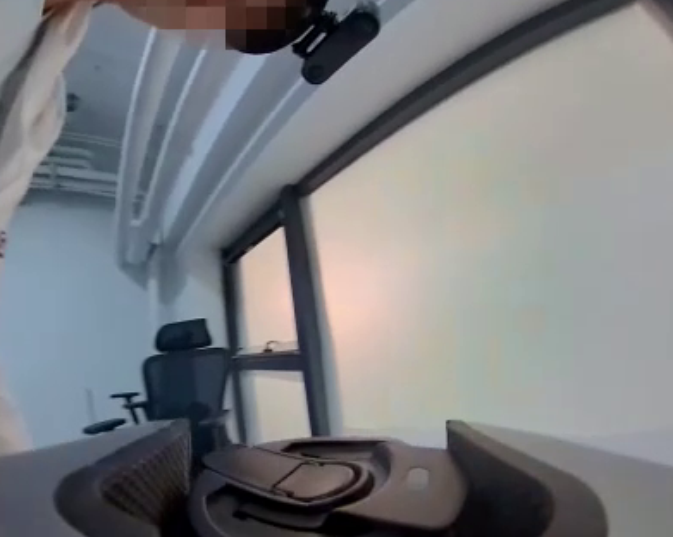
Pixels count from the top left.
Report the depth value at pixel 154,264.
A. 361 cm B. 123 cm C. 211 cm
C. 211 cm

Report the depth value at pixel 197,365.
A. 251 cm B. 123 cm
B. 123 cm

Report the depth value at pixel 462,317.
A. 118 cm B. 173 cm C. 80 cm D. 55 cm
C. 80 cm

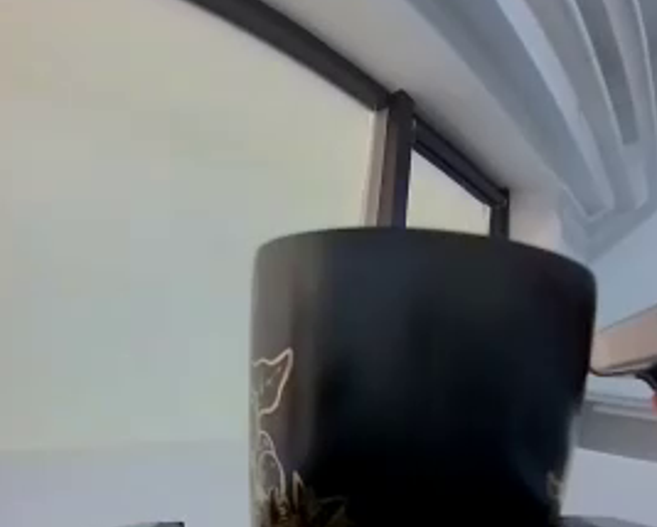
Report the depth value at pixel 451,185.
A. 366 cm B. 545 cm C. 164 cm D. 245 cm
C. 164 cm

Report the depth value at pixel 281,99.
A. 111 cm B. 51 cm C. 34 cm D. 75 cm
A. 111 cm

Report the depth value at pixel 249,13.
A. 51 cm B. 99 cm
B. 99 cm

